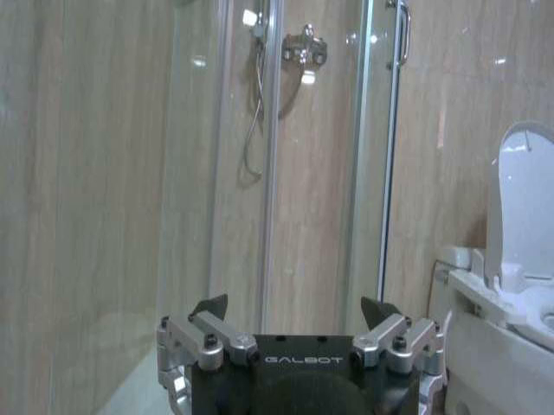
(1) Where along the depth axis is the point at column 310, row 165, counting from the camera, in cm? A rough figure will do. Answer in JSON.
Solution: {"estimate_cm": 125}
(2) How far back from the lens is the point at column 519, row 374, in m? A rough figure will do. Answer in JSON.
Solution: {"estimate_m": 0.84}
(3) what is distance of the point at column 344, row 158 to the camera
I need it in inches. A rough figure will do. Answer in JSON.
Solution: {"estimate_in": 49}
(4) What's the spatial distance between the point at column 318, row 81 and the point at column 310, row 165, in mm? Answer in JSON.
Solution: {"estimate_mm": 281}
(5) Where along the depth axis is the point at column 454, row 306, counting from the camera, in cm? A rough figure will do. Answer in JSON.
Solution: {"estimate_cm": 105}
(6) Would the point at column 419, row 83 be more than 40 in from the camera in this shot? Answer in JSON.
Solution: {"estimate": true}
